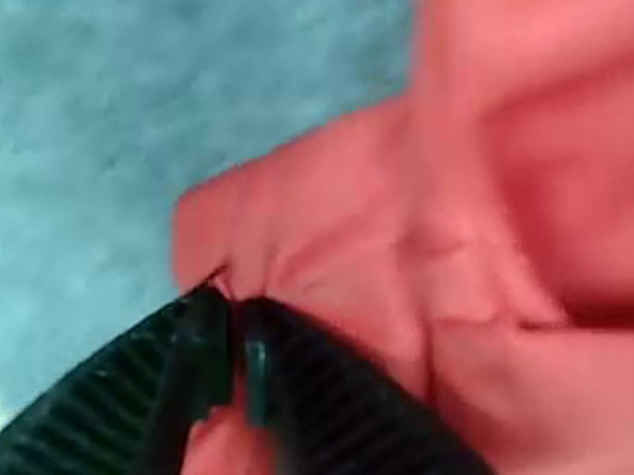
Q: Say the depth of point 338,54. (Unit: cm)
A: 9.4 centimeters, roughly.
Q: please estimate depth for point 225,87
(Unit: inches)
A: Roughly 3.9 inches.
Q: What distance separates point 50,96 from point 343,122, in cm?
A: Straight line: 3.7 centimeters.
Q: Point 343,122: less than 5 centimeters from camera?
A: No.
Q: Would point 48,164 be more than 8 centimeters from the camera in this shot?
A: Yes.
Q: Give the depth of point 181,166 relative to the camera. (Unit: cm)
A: It's about 10.7 centimeters away.
